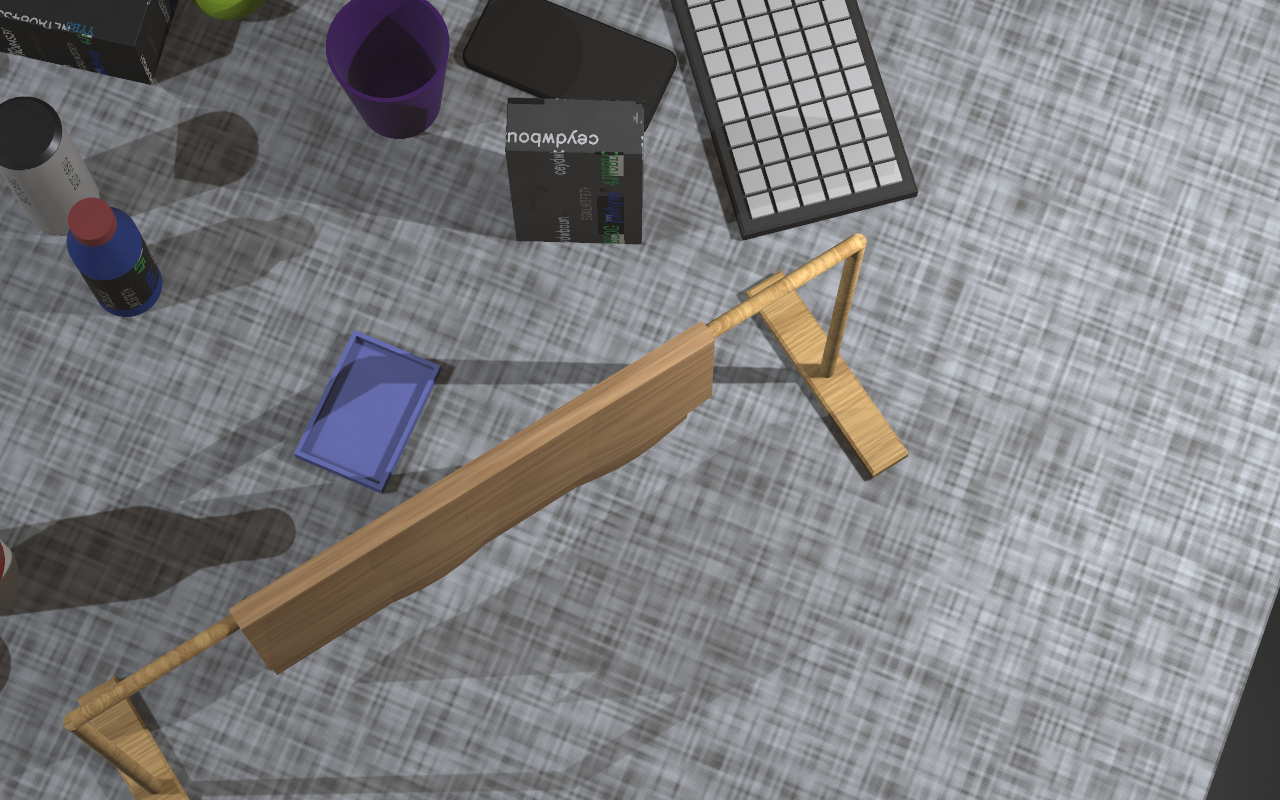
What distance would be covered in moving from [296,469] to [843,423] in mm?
382

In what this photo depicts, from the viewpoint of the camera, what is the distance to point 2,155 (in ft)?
5.578

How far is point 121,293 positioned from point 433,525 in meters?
0.380

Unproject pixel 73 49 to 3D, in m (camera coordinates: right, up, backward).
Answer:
(-0.405, 0.251, -1.828)

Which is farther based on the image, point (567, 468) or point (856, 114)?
point (856, 114)

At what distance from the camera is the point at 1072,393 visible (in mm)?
1794

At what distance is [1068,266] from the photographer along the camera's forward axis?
182.1 cm

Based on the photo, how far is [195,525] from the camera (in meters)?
1.765

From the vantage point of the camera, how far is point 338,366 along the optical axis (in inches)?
70.39

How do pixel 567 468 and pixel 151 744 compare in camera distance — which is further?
pixel 151 744

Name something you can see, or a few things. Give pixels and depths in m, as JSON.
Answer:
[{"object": "can", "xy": [42, 163], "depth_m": 1.703}, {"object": "box", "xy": [576, 169], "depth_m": 1.691}]

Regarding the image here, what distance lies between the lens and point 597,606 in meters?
1.750

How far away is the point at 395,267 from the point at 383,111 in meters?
0.115

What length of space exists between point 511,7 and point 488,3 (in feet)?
0.057

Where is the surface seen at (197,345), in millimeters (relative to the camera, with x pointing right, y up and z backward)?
(-312, 38, -1803)

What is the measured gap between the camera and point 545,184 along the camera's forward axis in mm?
1719

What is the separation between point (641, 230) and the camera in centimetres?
179.8
